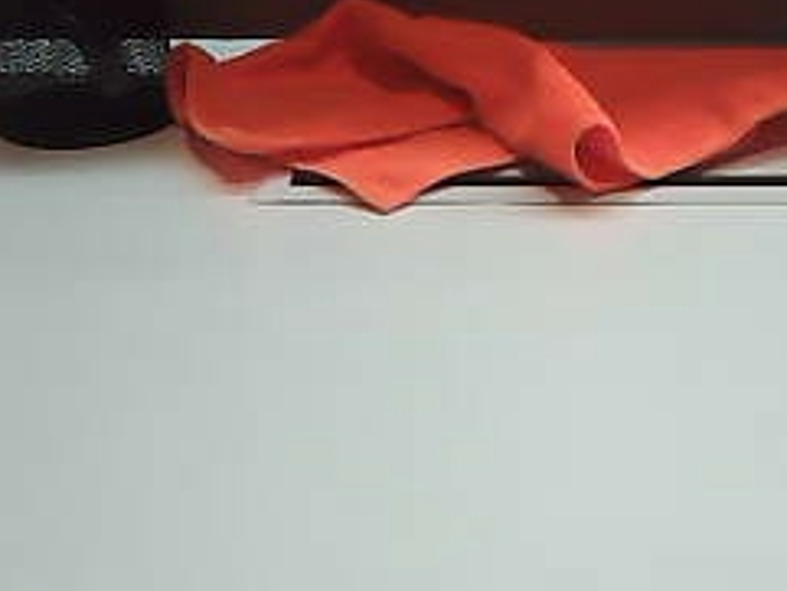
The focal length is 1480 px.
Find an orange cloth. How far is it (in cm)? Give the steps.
Location: (383, 99)
Edge pixels: (166, 79), (730, 147)
Apparent size = √((730 - 166)² + (147 - 79)²) = 568 px
Real size ≈ 26.5 cm
Distance from the camera = focal length × real size / apparent size = 1480 × 26.5 / 568 = 69.0 cm
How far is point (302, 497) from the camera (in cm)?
42.7
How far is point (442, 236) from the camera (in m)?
0.581
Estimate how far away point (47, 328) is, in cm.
52.2
